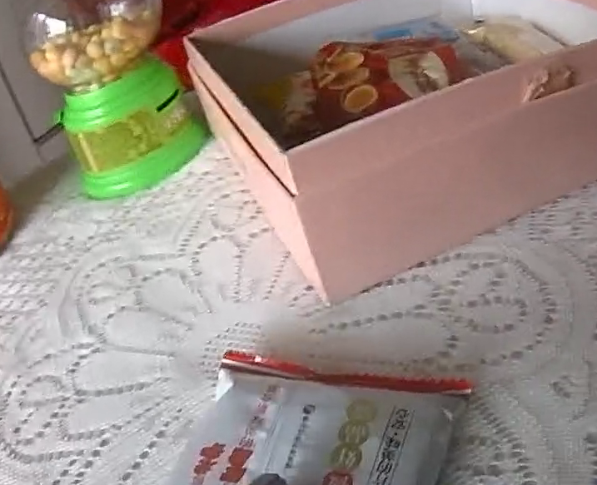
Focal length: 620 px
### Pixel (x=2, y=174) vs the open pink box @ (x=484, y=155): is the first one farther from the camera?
yes

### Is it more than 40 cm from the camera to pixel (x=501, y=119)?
no

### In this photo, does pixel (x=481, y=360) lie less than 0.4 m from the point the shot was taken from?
yes

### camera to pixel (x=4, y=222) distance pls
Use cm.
37.5 cm

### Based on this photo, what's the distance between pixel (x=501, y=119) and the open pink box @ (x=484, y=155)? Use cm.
1.6 cm

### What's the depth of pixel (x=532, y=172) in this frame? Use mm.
236 mm

